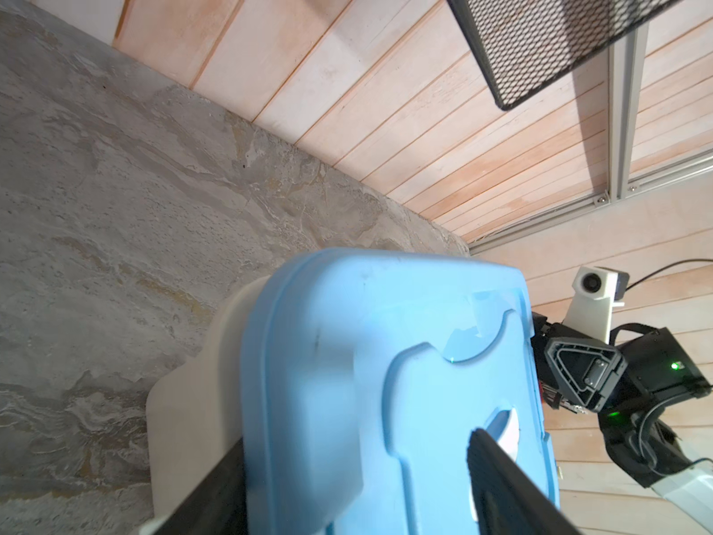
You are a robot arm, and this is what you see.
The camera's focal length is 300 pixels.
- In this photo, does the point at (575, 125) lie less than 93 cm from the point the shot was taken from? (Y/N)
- Y.
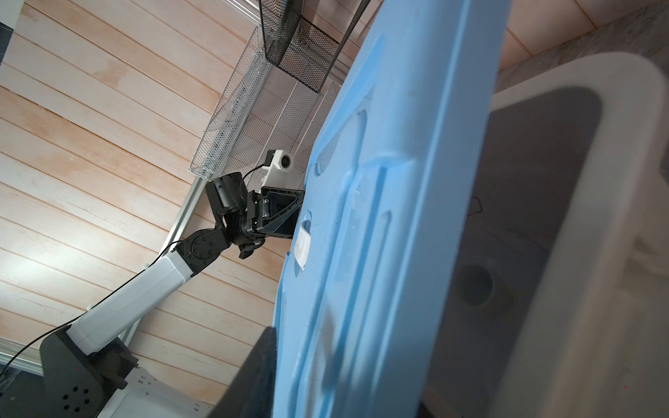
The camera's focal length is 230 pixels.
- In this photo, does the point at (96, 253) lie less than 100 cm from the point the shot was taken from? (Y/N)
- Y.
